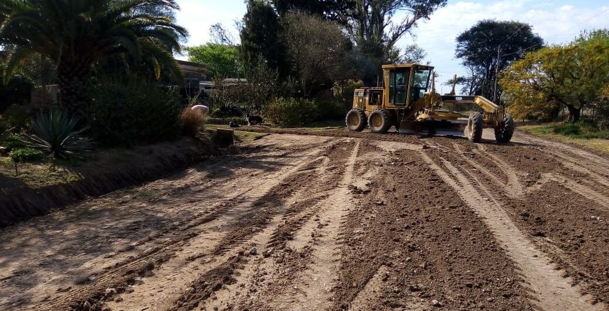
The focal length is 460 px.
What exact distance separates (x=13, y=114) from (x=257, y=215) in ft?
28.9

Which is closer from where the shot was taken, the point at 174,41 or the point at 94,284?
the point at 94,284

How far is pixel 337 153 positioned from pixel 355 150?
2.17ft

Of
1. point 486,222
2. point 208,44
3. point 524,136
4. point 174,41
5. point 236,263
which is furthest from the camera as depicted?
point 208,44

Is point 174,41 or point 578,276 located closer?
point 578,276

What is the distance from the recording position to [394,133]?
18547mm

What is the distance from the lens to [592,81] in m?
23.4

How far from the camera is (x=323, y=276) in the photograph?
4.64 metres

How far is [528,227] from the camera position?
243 inches

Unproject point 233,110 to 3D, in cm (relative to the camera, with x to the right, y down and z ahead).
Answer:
(-435, -278, 2816)

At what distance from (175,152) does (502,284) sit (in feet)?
34.0

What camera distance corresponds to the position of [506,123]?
15.4 meters

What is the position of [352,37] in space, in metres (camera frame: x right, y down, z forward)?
(4.22, -10.29, 39.88)

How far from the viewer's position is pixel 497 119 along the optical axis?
15328 millimetres

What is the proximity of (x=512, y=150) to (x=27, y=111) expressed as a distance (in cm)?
1353

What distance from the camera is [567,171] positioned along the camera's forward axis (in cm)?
1027

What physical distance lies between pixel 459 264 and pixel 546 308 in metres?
1.00

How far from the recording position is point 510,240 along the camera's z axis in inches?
224

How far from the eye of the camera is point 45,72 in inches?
551

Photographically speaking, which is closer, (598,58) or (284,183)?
(284,183)

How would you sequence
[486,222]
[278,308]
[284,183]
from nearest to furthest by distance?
1. [278,308]
2. [486,222]
3. [284,183]

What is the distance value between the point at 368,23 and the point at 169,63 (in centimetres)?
3277

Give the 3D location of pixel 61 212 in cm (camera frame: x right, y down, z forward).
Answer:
(-414, 97, 779)
